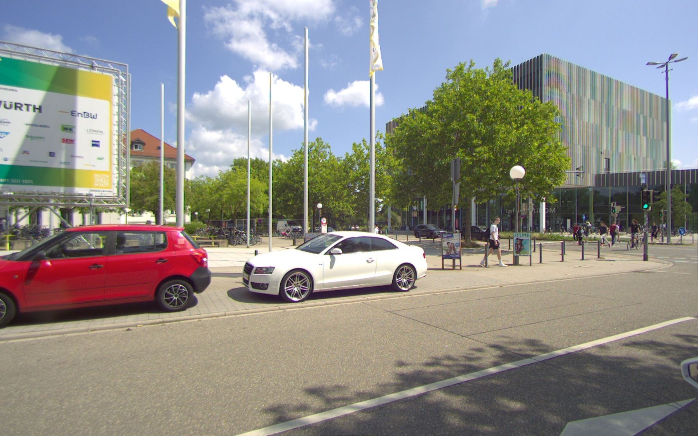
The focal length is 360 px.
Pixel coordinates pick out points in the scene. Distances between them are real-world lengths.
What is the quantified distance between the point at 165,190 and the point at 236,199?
225 inches

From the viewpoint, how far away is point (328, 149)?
46.9 meters

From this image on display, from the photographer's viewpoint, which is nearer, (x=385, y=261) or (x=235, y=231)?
(x=385, y=261)

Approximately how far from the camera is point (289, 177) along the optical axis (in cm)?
4672

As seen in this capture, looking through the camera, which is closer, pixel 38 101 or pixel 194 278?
pixel 194 278

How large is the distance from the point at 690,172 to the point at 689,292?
228 ft

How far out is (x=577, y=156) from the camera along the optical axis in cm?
6238

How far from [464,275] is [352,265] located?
4412mm

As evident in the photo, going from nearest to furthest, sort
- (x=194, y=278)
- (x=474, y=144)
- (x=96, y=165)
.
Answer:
1. (x=194, y=278)
2. (x=96, y=165)
3. (x=474, y=144)

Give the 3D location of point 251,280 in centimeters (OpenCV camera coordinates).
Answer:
(-205, 118, 732)

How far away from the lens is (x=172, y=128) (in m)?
8.28

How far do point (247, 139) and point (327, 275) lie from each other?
65.7 ft

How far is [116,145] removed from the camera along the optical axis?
9.75 metres

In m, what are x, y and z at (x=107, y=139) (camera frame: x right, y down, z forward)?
(-6.28, -2.00, 9.19)

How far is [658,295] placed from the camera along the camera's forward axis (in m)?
7.79

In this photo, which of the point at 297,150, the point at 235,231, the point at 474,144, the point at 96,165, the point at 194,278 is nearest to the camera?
the point at 194,278

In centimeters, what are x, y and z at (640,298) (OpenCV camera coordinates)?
(597, 155, 742)

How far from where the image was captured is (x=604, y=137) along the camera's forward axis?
219 ft

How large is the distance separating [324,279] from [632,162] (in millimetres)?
86495

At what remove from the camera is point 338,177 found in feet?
118

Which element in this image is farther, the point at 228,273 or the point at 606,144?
the point at 606,144

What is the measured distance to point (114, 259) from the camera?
19.6 feet

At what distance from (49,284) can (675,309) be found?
10.5 meters
